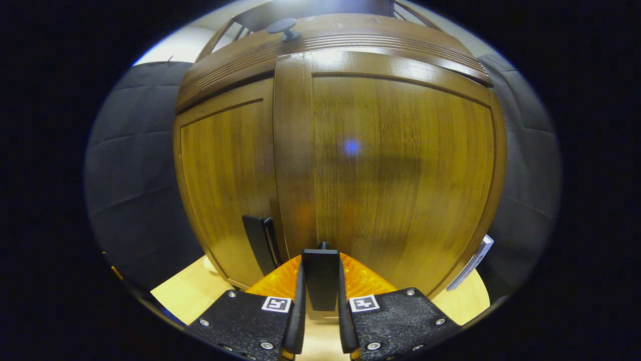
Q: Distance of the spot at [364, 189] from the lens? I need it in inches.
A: Looks like 5.6in.
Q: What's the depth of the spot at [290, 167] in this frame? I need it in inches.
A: Looks like 5.6in.
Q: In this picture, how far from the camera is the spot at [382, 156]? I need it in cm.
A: Estimated at 13.1cm.
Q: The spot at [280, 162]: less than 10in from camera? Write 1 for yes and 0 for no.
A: 1
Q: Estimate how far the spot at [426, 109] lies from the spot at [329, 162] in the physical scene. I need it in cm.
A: Straight line: 10.9cm.
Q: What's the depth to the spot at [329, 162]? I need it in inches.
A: Roughly 5.6in.
